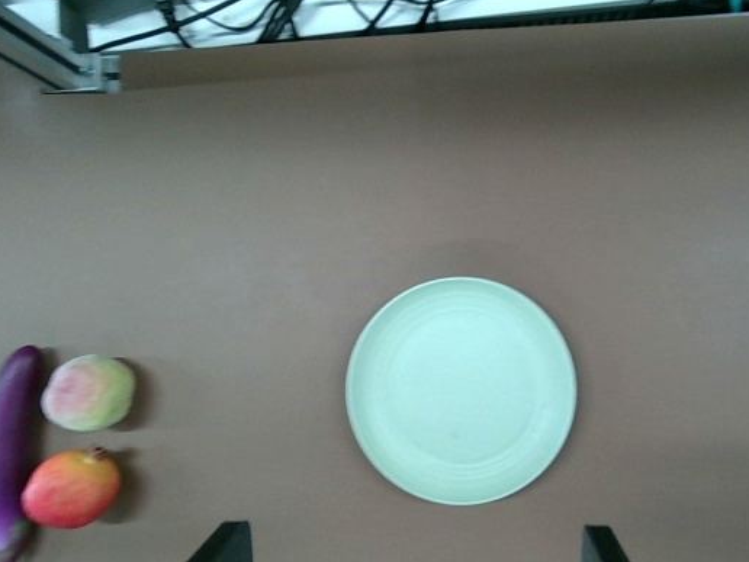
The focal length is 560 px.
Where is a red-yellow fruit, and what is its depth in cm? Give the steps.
Position in the image: (73, 487)
Edge pixels: (71, 450), (71, 527)
Apparent span = 527 − 450 = 77 px
Physical span ≈ 7.7 cm
Depth = focal length × physical span ÷ apparent span = 560 × 7.7 ÷ 77 = 56.0 cm
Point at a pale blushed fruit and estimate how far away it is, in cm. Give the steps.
Position in the image: (89, 394)
Edge pixels: (81, 432), (96, 354)
Apparent span = √((96 − 81)² + (432 − 354)²) = 79 px
Physical span ≈ 8.0 cm
Depth = focal length × physical span ÷ apparent span = 560 × 8.0 ÷ 79 = 56.7 cm
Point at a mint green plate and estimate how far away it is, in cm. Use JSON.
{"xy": [460, 391], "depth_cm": 57.9}
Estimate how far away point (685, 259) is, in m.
0.570
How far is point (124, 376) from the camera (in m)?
0.583
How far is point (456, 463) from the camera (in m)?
0.571
